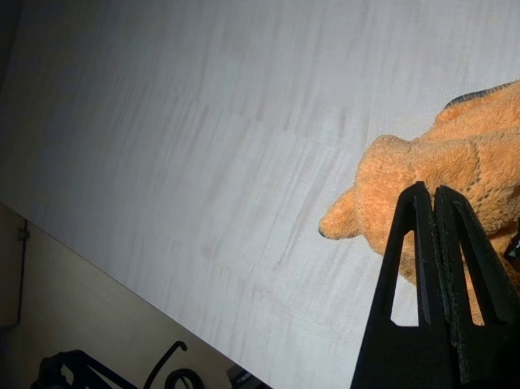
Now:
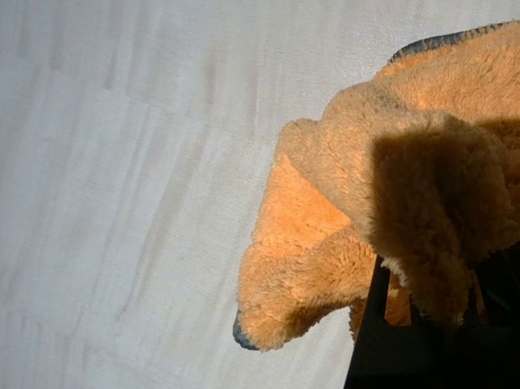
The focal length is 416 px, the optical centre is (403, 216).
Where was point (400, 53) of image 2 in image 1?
[450, 103]
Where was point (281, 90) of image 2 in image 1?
[382, 127]
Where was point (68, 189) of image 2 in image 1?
[256, 189]
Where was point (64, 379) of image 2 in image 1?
[239, 308]
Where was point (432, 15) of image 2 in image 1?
[472, 80]
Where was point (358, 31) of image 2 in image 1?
[428, 91]
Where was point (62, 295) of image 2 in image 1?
[245, 254]
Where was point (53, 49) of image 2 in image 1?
[258, 110]
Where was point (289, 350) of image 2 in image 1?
hidden
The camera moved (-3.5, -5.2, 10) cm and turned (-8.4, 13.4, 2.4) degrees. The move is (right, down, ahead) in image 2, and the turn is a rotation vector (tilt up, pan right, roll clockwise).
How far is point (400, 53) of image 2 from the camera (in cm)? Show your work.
Match in image 1: (450, 103)
Lens distortion: small
With the camera's turn undone = (450, 103) rotated by (8.4, -13.4, -2.4) degrees = (346, 34)
Disparity in x = 346 - 400 = -54 px
Pixels from centre = 346 - 403 = -57 px
Depth = (focal length * move right - pixels from centre * move ahead) / disparity = (416 * (-3.5) - (-57) * 10) / (-54) = (-1456 - (-570)) / (-54) = -886 / (-54) = 16.4 cm
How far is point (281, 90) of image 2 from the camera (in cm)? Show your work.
Match in image 1: (382, 127)
Lens distortion: small
With the camera's turn undone = (382, 127) rotated by (8.4, -13.4, -2.4) degrees = (273, 58)
Disparity in y = 58 - 90 = -32 px
Pixels from centre = 58 - 216 = -158 px
Depth = (focal length * move down - pixels from centre * move ahead) / disparity = (416 * (-5.2) - (-158) * 10) / (-32) = (-2163.2 - (-1580)) / (-32) = -583.2 / (-32) = 18.2 cm
